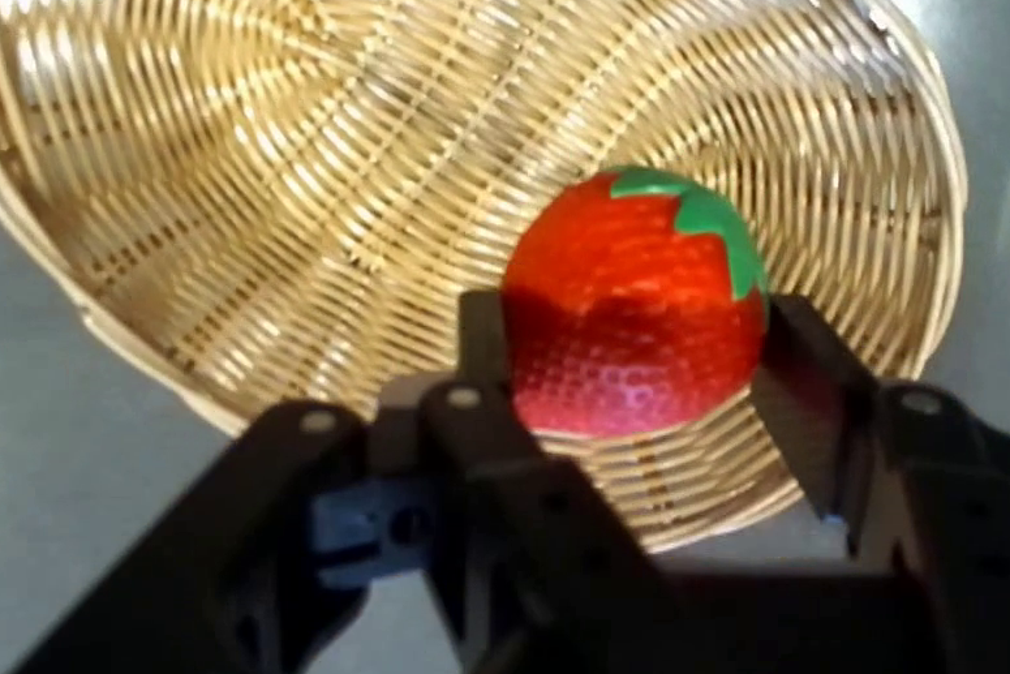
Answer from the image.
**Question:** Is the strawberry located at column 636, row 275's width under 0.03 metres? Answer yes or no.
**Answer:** no

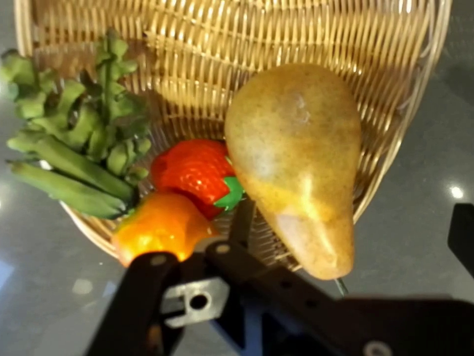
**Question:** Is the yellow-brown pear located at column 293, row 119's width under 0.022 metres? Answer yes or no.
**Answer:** no

